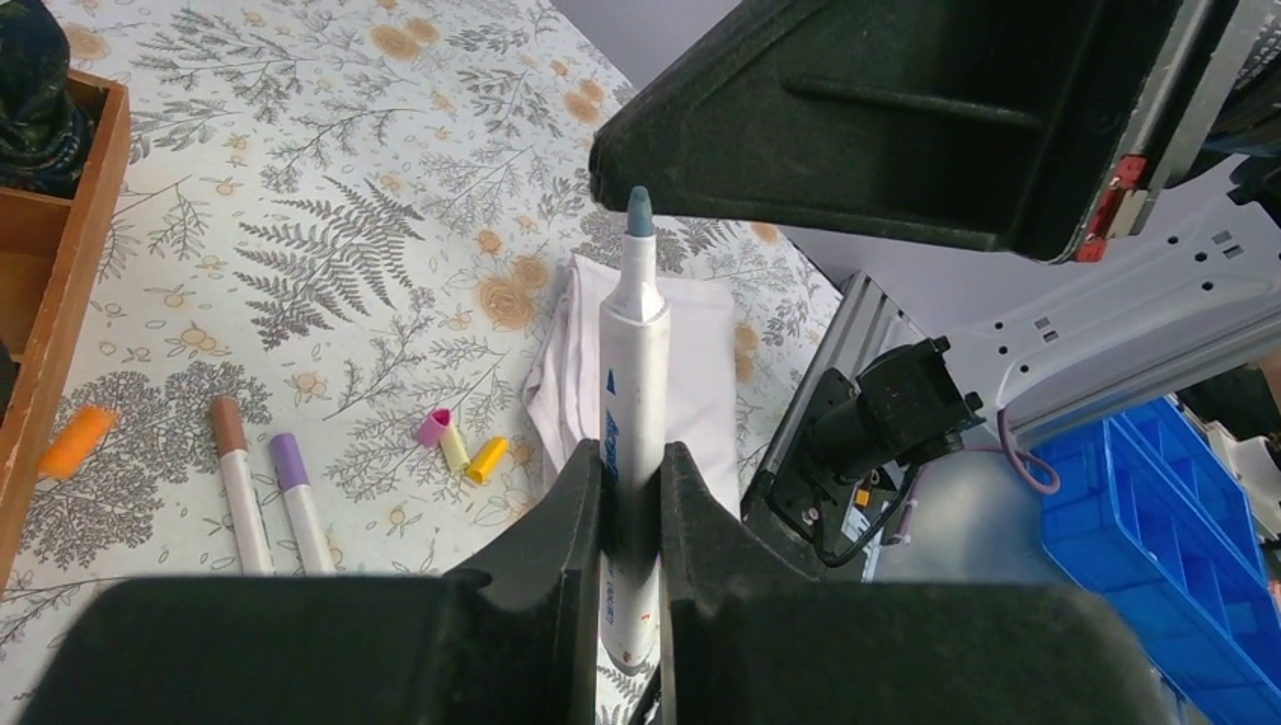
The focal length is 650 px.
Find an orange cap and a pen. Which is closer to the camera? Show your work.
Orange cap: pixel (82, 434), depth ≈ 27.9 cm
Pen: pixel (290, 472), depth ≈ 33.2 cm
Comparison: 27.9 < 33.2
Closer: orange cap
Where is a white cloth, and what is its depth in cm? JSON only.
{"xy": [562, 384], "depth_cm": 44.8}
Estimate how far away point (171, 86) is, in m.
0.414
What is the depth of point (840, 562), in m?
0.505
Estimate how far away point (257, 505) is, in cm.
31.8
